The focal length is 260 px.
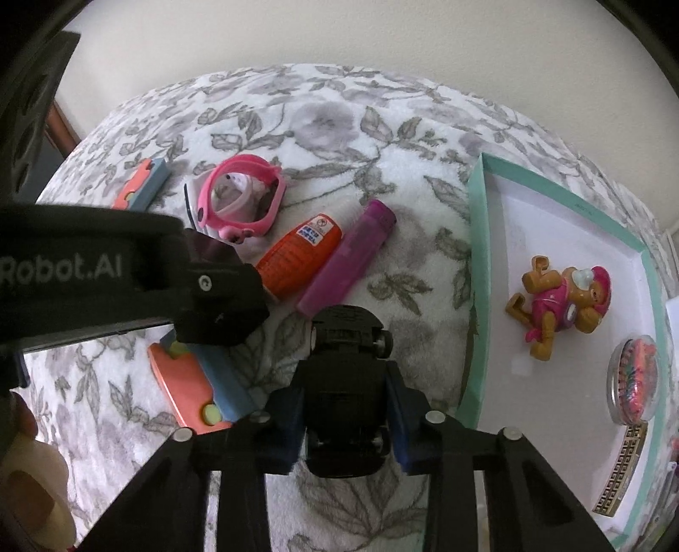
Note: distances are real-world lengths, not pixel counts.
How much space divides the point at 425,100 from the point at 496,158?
14.5cm

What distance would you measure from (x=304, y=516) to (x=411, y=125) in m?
0.292

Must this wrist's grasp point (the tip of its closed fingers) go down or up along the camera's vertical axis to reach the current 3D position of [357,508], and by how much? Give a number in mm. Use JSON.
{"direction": "down", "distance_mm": 68}

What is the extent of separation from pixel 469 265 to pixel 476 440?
108 millimetres

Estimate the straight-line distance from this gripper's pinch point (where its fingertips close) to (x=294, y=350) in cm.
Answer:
2.8

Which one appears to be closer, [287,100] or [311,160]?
[311,160]

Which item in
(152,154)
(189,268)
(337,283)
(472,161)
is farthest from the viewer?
(152,154)

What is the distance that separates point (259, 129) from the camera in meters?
0.200

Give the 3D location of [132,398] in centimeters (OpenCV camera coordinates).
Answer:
(-13.5, 6.3, 11.7)

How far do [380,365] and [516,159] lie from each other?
0.760ft

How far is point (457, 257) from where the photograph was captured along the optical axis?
0.148m

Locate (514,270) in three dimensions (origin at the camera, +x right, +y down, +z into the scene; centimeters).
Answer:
(11.0, -1.9, 14.2)

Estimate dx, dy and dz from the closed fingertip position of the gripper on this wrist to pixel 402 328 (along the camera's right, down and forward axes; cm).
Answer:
(2.9, -2.1, 0.4)

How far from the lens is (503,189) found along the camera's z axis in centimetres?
16.2

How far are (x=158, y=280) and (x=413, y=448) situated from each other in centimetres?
9.6

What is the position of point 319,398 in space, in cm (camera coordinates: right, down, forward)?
(-0.9, 3.8, 9.6)

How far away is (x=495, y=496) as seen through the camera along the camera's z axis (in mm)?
52

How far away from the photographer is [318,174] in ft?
0.570

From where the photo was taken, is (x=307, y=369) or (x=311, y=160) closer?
(x=307, y=369)

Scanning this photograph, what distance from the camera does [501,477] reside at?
0.174 ft

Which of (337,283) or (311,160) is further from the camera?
(311,160)

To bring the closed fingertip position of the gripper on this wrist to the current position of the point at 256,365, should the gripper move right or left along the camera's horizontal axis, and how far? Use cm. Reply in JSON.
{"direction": "left", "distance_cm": 4.6}

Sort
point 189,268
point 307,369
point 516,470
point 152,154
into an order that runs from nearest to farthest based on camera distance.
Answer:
point 516,470 < point 189,268 < point 307,369 < point 152,154

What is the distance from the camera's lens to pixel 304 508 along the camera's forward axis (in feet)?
0.329

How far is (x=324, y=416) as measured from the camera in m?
0.093

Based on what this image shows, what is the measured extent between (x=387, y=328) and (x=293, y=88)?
0.983 feet

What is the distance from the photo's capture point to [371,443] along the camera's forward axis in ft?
0.303
